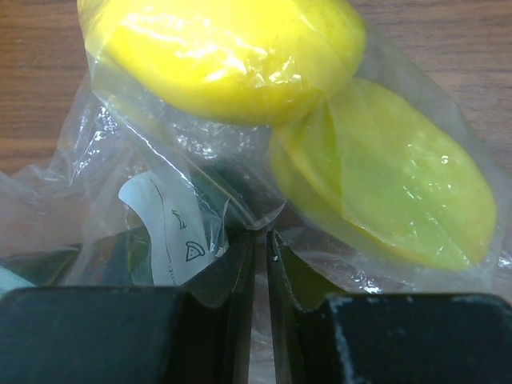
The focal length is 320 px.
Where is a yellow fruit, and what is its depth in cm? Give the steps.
Position in the image: (381, 179)
Edges: (305, 117), (481, 259)
Size in pixels = √((481 - 305)² + (259 - 117)²) = 226 px
Real size ≈ 8.5 cm
Distance from the camera = focal length · real size / size in pixels = 320 · 8.5 / 226 = 12.0 cm
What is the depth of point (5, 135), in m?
0.208
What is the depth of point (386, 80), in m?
0.139
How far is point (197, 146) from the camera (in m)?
0.169
